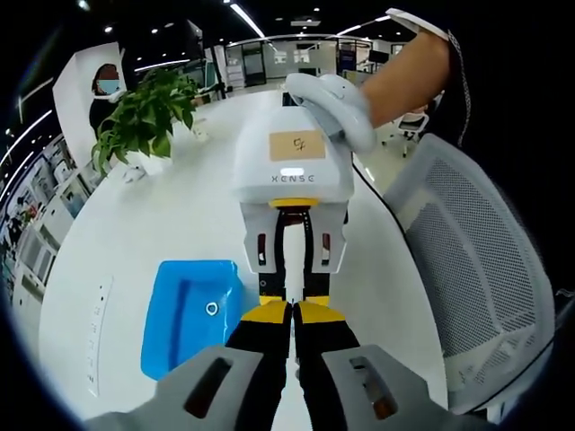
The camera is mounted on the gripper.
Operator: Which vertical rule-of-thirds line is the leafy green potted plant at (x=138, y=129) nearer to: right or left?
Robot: left
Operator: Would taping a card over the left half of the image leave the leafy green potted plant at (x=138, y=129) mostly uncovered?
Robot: no
